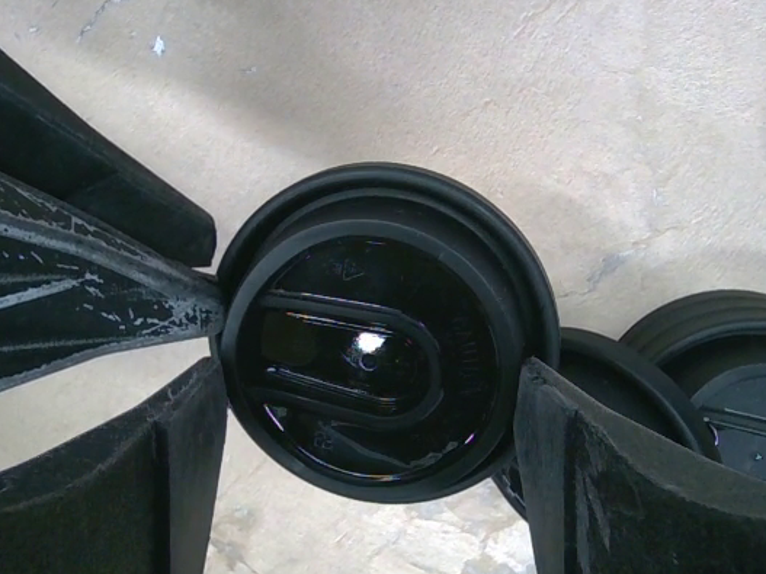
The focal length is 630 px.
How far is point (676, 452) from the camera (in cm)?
9.1
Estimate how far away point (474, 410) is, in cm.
14.5
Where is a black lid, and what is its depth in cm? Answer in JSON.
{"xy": [385, 321], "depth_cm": 14.1}
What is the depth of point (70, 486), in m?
0.075
